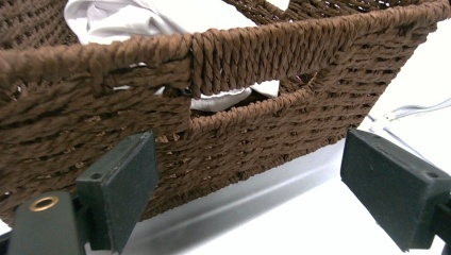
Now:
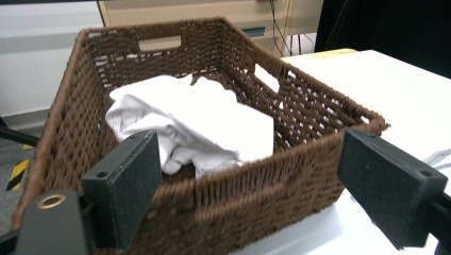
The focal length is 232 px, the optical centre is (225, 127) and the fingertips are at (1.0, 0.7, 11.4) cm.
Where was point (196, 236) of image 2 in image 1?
[190, 149]
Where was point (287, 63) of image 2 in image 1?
out of view
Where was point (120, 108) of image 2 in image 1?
[85, 0]
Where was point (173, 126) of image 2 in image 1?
[158, 24]
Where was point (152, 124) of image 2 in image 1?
[130, 22]
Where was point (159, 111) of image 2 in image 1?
[138, 2]
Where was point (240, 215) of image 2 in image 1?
[250, 125]
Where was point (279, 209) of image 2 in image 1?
[294, 129]
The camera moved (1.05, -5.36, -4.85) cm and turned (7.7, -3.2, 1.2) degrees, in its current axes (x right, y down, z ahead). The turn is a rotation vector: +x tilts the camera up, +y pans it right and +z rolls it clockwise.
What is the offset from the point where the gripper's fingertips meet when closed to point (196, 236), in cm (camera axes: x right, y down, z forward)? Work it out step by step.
In image 1: (190, 149)
Lens distortion: small
Corrected for the turn = (190, 149) rotated by (-7.7, 3.2, -1.2) degrees = (203, 181)
Disparity in y = 181 - 236 = -55 px
Pixels from centre = 181 - 127 = 54 px
Depth = (focal length * move down - pixels from centre * move ahead) / disparity = (232 * (-5.36) - 54 * (-4.85)) / (-55) = (-1243.52 - (-261.9)) / (-55) = -981.62 / (-55) = 17.8 cm
Right of the camera = (x - centre x) * depth / focal length = (196 - 225) * 17.8 / 232 = -2.2 cm
Down from the camera = (y - centre y) * depth / focal length = (236 - 127) * 17.8 / 232 = 8.4 cm
From the fingertips = (right, down, depth) - fingertips = (-2.2, 8.4, 17.8) - (1.0, 0.7, 11.4) = (-3.2, 7.7, 6.4) cm
If I closed now, would that point be between the fingertips? no
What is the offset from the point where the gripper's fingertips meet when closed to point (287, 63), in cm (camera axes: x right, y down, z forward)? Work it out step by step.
In image 1: out of view, so can't triangulate
Depth by eye ~ 29.8 cm
Right of the camera = (x - centre x) * depth / focal length = (287 - 225) * 29.8 / 232 = 8.0 cm
Down from the camera = (y - centre y) * depth / focal length = (63 - 127) * 29.8 / 232 = -8.2 cm
From the fingertips = (right, down, depth) - fingertips = (8.0, -8.2, 29.8) - (1.0, 0.7, 11.4) = (7.0, -8.9, 18.4) cm
If I closed now, would that point be between the fingertips? no
